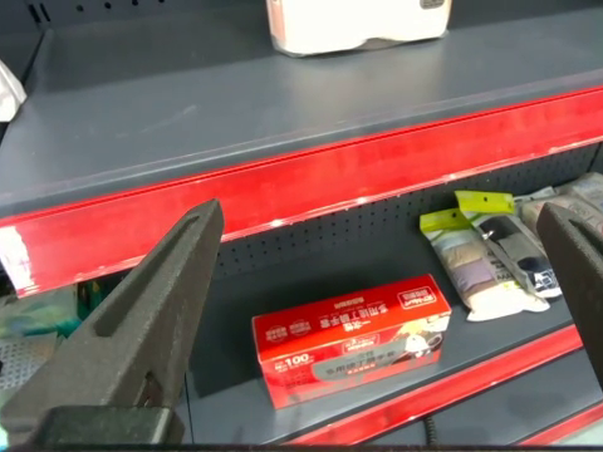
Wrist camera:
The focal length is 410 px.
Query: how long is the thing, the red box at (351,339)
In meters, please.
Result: ~0.243m
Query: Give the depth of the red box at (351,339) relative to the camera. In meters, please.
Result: ~0.496m
